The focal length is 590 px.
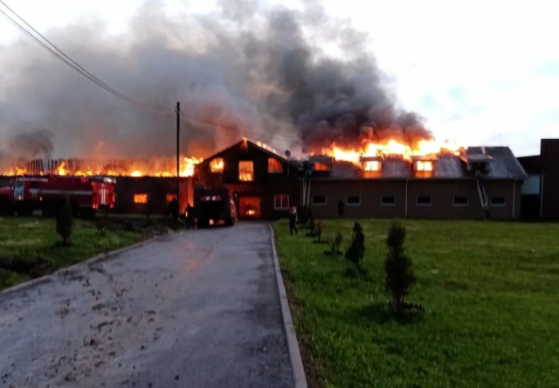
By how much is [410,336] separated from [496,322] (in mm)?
1598

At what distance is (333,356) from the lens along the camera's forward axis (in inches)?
251

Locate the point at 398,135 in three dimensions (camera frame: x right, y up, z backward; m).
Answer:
(10.57, 5.15, -52.66)

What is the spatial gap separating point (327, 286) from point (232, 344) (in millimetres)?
4664

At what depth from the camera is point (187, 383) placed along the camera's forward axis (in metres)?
5.57

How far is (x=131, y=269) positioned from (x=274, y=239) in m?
10.1

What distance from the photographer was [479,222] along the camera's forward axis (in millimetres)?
39031

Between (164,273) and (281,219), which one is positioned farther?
(281,219)

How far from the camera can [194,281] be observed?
489 inches

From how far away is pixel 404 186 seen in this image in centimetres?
4691

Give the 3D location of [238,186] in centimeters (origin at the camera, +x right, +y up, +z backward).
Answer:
(-333, 60, -4766)

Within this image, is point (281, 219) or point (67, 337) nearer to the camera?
point (67, 337)

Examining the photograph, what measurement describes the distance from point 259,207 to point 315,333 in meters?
40.6

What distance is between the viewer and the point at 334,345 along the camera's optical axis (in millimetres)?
6754

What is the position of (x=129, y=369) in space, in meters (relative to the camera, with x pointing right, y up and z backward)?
(-1.53, -1.79, -6.07)

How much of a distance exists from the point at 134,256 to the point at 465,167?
3622cm

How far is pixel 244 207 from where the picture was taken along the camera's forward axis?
48.5 metres

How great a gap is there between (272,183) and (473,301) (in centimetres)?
3803

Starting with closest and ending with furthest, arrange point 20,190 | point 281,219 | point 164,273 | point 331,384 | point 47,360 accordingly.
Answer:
point 331,384 → point 47,360 → point 164,273 → point 20,190 → point 281,219

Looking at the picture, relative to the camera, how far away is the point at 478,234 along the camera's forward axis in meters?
26.1

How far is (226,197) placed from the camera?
117ft

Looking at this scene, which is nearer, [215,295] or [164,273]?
[215,295]

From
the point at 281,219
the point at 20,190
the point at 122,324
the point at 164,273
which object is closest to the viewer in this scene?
the point at 122,324
